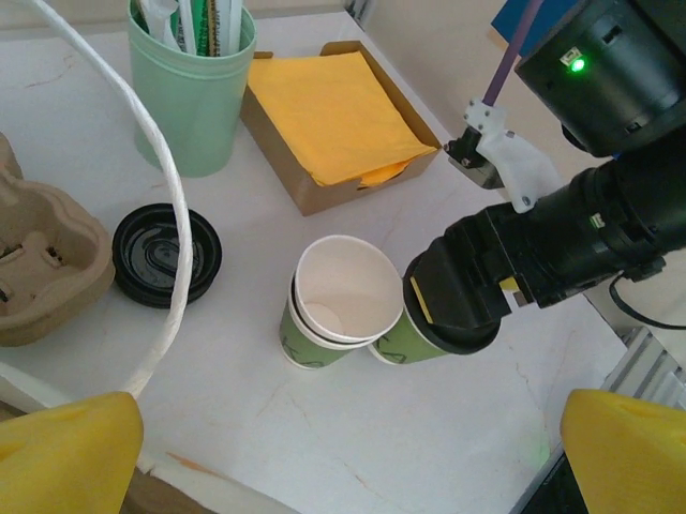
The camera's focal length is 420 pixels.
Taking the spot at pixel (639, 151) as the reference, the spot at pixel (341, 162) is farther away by 30 cm.
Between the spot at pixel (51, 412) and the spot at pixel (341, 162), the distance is 45 cm.
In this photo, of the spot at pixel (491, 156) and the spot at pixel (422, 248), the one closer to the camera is the spot at pixel (491, 156).
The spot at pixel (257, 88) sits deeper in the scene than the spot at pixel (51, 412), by 42 cm.
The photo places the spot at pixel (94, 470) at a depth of 8 cm.
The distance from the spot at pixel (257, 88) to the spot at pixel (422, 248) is 28 cm.
